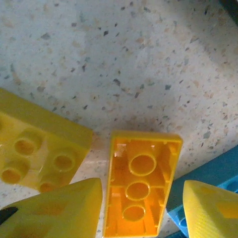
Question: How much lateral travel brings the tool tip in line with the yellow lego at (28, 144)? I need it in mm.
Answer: About 48 mm left.

